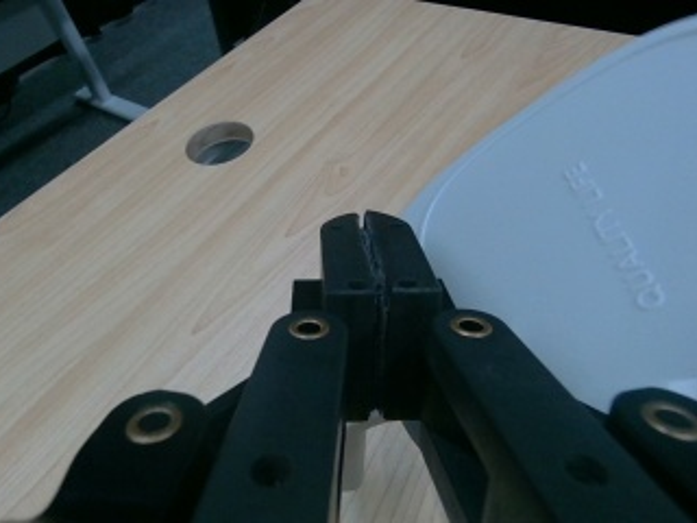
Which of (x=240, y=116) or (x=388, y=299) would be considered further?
(x=240, y=116)

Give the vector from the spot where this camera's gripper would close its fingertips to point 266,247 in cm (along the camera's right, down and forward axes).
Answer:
(-5.2, -1.0, 15.8)

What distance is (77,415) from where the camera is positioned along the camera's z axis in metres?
0.21

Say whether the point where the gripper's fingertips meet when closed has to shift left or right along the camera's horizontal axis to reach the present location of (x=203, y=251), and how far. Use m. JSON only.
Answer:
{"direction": "left", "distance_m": 0.090}

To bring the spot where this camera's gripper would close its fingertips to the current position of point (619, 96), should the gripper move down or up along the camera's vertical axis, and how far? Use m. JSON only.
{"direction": "up", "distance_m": 0.036}

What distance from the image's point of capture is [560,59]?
14.27 inches

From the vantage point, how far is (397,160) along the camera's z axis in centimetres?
30.8

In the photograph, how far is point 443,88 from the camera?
354mm

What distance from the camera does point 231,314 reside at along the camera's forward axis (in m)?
0.24

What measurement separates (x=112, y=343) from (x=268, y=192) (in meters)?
0.13

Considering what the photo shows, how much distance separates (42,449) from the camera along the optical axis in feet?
0.67

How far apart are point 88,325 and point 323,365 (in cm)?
22.5

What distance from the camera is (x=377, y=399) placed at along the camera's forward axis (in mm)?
88

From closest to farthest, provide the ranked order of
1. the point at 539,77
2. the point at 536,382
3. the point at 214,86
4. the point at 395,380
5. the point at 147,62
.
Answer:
the point at 536,382, the point at 395,380, the point at 539,77, the point at 214,86, the point at 147,62

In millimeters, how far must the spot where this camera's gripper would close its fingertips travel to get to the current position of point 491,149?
41

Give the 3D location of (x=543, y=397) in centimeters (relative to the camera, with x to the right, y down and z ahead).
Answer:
(2.5, 1.7, 6.1)

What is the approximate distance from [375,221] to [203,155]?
0.836 feet

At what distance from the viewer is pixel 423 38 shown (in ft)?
1.32

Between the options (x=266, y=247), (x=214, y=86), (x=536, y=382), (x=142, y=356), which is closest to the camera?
(x=536, y=382)

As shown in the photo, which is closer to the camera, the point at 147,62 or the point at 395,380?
the point at 395,380

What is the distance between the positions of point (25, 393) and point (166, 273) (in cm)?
9.0

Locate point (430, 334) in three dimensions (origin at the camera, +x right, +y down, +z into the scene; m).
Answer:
(0.013, 0.012, 0.077)

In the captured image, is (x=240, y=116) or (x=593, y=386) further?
(x=240, y=116)

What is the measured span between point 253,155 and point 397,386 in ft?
0.88

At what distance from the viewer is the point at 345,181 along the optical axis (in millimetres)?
299

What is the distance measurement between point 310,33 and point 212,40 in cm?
150.4

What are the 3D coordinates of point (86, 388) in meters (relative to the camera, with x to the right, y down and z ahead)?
(-0.127, 0.062, 0.222)
